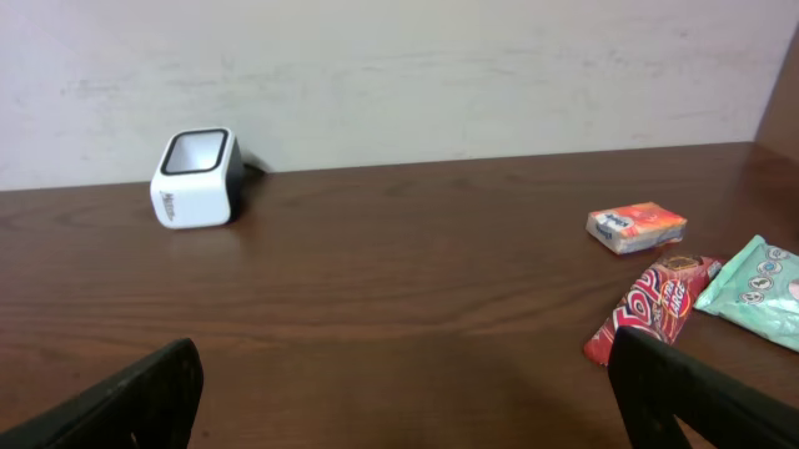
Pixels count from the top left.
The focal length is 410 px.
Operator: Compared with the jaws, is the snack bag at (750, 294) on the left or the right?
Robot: Hmm, right.
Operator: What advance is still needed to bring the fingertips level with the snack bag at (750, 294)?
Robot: The snack bag at (750, 294): 18.2 centimetres.
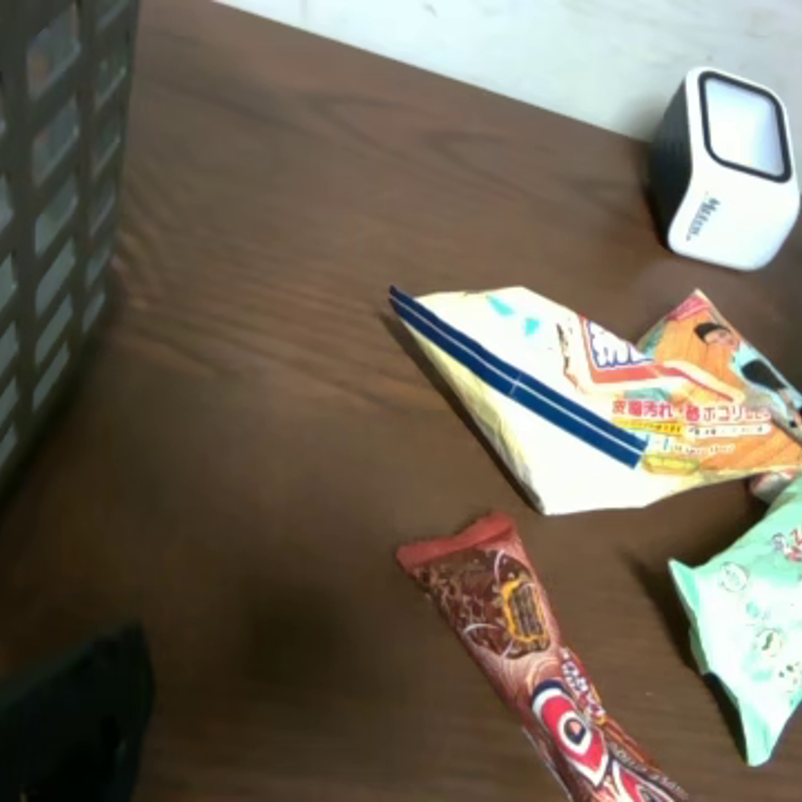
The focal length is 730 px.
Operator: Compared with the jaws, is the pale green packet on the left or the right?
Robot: Hmm, right.
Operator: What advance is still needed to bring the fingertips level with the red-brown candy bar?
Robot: The red-brown candy bar: 14.7 centimetres.
